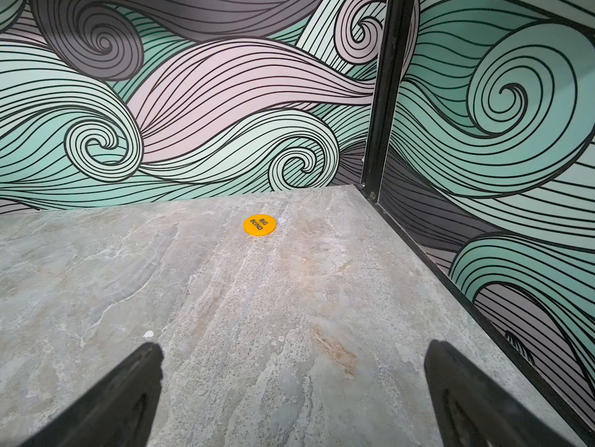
On which side, left or right, of the fingers is the yellow round chip?

Left.

Is the yellow round chip still farther away than 38 centimeters along the line the tool tip is pointing?

No.

